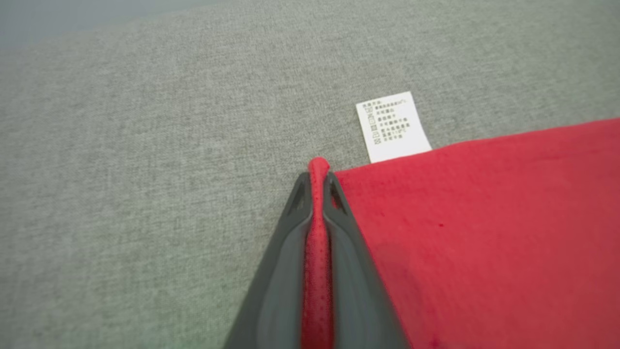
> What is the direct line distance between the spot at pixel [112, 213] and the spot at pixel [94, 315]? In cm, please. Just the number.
3.5
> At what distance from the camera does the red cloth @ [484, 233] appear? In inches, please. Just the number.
3.2
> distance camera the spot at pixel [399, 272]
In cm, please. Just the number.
7.6
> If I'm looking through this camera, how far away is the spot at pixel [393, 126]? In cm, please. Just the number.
9.9
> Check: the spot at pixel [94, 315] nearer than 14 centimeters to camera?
yes
